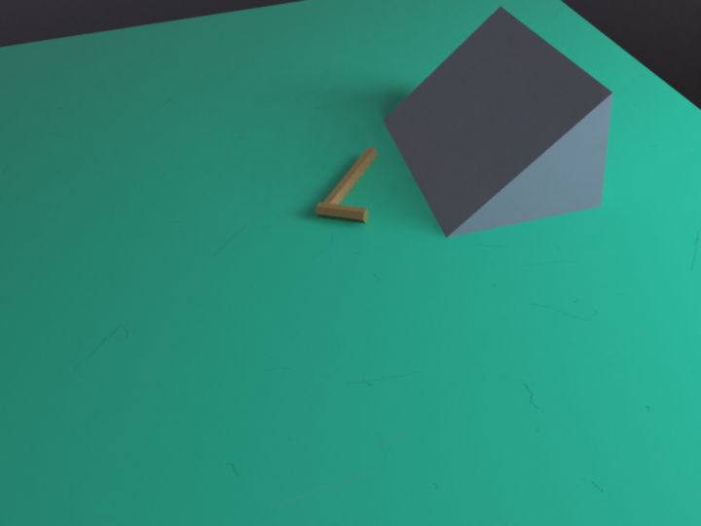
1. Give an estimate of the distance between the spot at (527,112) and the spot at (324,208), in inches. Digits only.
4.3
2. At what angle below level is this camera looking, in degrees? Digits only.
36
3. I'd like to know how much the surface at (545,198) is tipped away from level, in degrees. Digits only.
90
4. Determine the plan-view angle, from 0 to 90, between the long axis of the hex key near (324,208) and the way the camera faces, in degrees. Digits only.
28
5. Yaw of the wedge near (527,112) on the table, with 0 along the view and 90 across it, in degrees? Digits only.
6
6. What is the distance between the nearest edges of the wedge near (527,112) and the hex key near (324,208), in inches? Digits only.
0.5
